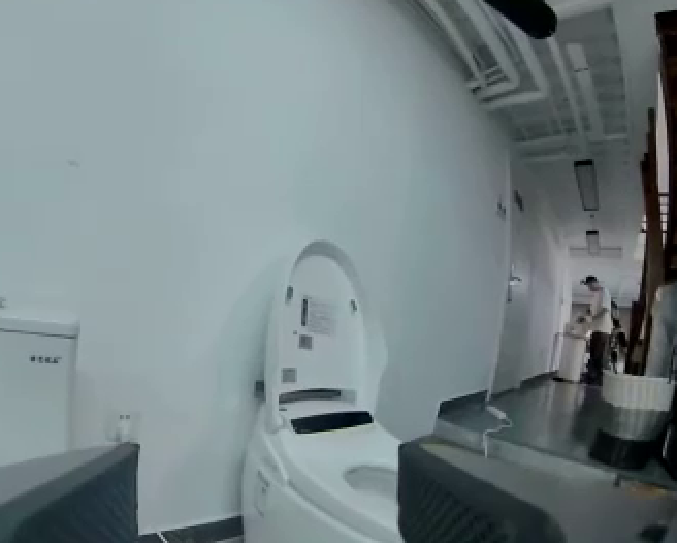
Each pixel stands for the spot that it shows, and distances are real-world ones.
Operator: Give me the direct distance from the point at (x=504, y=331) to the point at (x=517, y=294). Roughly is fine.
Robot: 45 cm
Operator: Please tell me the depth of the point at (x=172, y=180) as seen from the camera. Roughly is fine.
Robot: The point at (x=172, y=180) sits about 68 cm away.
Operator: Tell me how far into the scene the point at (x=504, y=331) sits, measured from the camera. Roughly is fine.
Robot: It's about 257 cm away.
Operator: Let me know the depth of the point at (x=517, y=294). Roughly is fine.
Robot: Its depth is about 281 cm.
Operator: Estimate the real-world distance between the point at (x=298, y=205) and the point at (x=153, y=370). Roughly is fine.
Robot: About 64 cm, straight-line.
